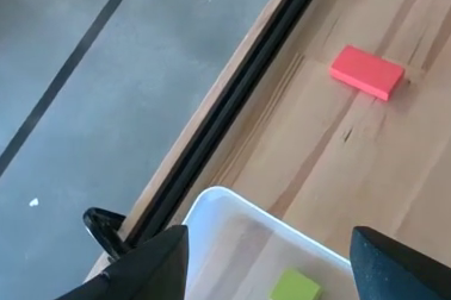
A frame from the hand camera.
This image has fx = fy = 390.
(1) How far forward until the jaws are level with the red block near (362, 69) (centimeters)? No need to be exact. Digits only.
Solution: 27
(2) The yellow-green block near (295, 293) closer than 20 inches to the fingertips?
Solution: yes
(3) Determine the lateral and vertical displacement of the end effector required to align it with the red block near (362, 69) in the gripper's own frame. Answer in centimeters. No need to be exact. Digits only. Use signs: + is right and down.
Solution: 10, -3
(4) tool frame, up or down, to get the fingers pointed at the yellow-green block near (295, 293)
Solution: down
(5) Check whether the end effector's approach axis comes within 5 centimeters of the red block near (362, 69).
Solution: no
